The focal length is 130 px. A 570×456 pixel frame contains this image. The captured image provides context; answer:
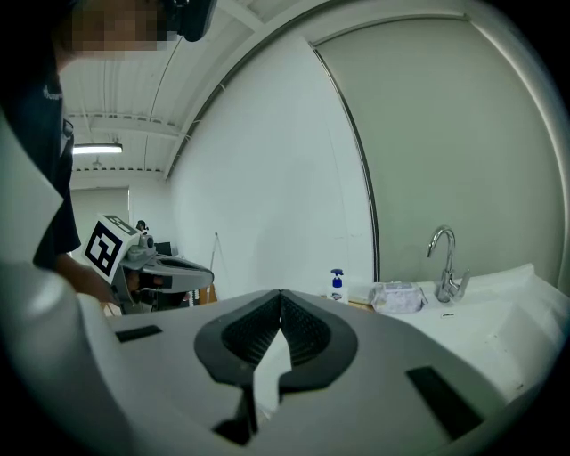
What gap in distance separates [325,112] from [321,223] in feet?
1.726

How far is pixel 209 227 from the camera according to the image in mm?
1296

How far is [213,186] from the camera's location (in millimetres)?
1186

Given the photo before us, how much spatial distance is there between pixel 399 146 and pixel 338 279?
2.252ft

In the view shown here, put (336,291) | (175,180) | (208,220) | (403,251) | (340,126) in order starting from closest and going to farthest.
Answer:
(336,291) → (340,126) → (403,251) → (208,220) → (175,180)

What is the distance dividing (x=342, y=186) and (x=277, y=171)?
364mm

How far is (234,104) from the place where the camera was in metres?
0.927

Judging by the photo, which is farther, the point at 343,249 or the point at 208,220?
the point at 208,220

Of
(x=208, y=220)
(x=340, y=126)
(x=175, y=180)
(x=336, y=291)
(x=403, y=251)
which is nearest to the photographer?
(x=336, y=291)

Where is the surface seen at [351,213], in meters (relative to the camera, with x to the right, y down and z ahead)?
(0.271, -0.053, 0.501)

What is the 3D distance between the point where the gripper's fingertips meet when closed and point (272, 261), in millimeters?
706

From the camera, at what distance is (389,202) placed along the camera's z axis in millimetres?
549

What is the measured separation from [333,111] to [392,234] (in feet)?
2.121

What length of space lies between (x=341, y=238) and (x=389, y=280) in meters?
0.391

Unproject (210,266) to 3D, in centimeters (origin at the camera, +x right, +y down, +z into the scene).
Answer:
(-81.5, 45.2, 136.7)

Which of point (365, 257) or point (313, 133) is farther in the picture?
point (313, 133)

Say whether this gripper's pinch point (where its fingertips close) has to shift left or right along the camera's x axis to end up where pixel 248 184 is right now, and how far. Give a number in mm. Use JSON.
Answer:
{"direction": "left", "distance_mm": 230}

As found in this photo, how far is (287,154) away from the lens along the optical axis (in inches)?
25.92

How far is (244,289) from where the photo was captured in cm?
101.3

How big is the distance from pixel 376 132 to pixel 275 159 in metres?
0.565

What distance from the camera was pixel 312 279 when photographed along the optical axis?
2.093 feet

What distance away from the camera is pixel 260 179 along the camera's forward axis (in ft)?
2.591

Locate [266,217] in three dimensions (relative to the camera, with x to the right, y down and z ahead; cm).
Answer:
(-9.8, -5.1, 78.5)

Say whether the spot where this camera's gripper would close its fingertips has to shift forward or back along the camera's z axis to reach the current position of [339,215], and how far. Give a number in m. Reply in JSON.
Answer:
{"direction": "forward", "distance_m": 0.426}

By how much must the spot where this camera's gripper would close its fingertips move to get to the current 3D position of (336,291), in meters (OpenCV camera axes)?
(0.173, 0.152, 0.276)

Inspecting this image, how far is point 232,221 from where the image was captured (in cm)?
100.9

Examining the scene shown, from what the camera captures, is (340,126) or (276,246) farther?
(276,246)
